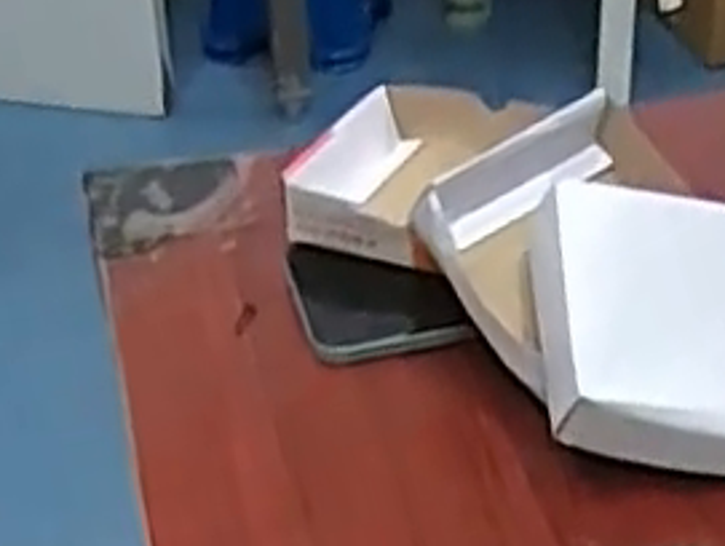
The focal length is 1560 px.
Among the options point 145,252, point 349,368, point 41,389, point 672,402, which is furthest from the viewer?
point 41,389

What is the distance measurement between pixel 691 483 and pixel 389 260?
0.167 meters

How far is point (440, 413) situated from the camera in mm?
575

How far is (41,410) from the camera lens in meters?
1.605

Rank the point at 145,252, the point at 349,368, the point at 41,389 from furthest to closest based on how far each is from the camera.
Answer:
the point at 41,389
the point at 145,252
the point at 349,368

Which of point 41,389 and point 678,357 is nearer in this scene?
point 678,357

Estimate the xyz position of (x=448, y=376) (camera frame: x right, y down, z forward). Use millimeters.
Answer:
(33, 39, 592)

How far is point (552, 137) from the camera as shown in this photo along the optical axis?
61.3 cm

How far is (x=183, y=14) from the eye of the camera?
8.528ft

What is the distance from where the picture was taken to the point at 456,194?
589 mm

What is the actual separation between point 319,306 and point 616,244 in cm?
15.6

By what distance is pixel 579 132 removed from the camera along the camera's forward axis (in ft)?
2.061

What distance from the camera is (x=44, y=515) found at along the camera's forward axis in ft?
5.028

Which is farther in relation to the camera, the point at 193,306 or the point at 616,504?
the point at 193,306

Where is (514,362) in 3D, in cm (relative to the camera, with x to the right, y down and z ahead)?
(5.5, 3.2, 55.9)

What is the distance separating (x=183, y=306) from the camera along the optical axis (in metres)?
0.645

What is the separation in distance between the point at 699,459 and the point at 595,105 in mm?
164

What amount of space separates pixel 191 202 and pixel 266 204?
0.110ft

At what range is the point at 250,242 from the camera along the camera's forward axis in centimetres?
66.7

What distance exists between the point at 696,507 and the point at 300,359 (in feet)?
0.556

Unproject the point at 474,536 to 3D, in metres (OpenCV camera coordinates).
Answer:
(0.038, 0.089, 0.524)

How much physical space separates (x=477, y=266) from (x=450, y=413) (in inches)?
2.28

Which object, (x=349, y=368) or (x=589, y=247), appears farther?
(x=349, y=368)
